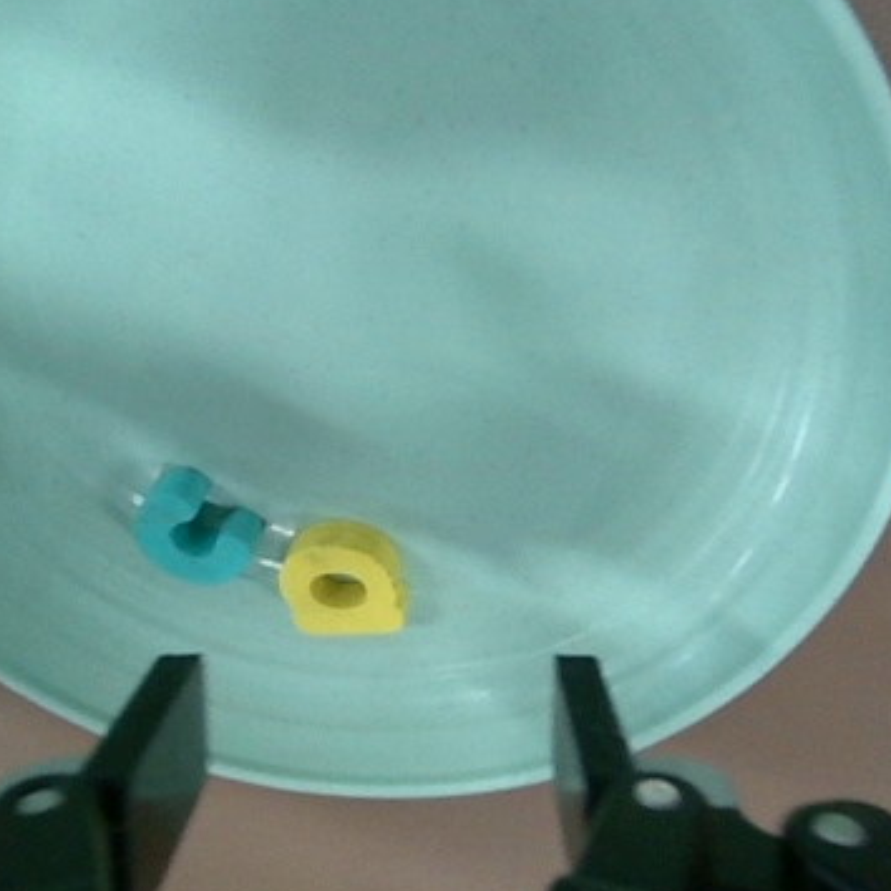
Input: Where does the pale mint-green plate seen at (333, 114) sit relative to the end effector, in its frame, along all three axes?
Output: 0.007 meters to the left; 0.098 meters up; 0.001 meters forward
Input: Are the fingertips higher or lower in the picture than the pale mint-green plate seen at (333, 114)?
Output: lower
